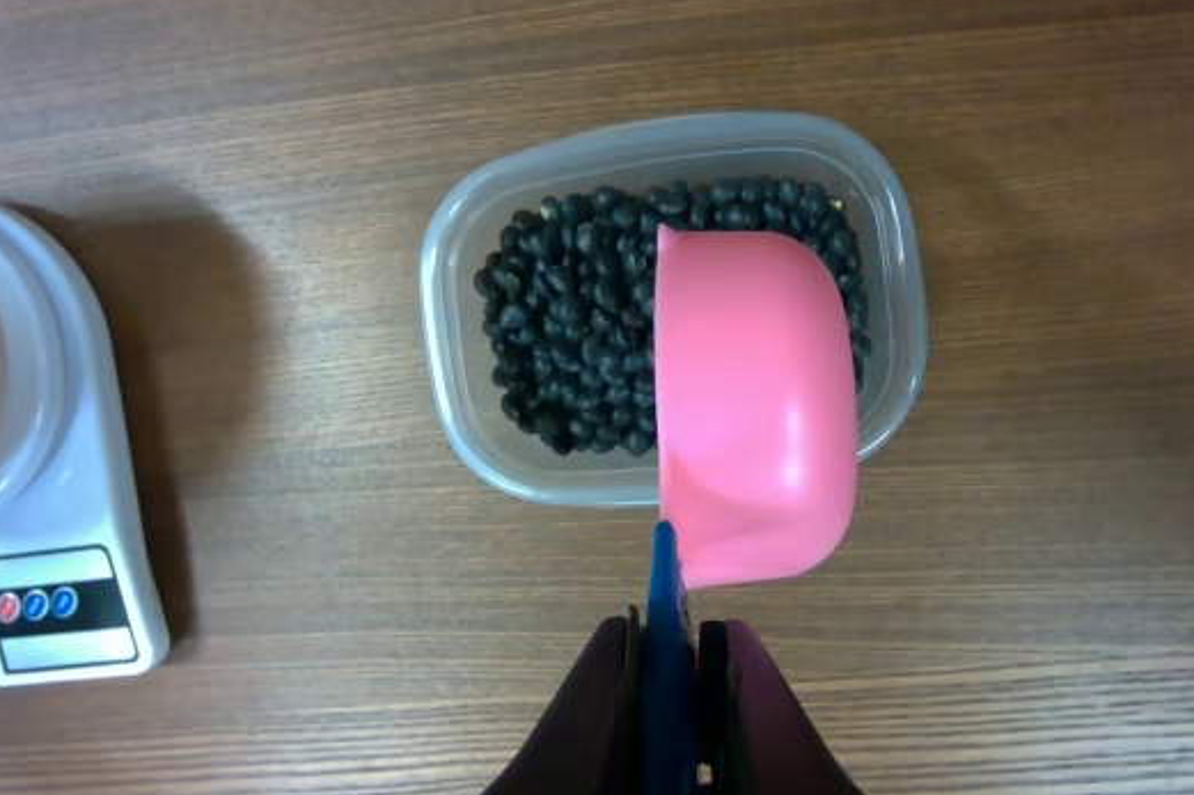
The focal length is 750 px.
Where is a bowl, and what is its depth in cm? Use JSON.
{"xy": [700, 147], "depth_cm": 24.1}
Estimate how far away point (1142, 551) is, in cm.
29.9
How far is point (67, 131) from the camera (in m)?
0.332
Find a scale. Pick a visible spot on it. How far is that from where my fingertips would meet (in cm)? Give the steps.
Where the fingertips would meet: at (677, 656), depth ≈ 9.5 cm
Scale: at (58, 615), depth ≈ 32.5 cm
Forward = object depth − fingertip depth = 32.5 − 9.5 = 23.0 cm
Right of the fingertips ≈ -27.4 cm
Down from the fingertips ≈ 6.7 cm
Distance = √(forward² + right² + down²) = √(23.0² + (-27.4)² + 6.7²) = 36.4 cm
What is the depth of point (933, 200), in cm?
29.9
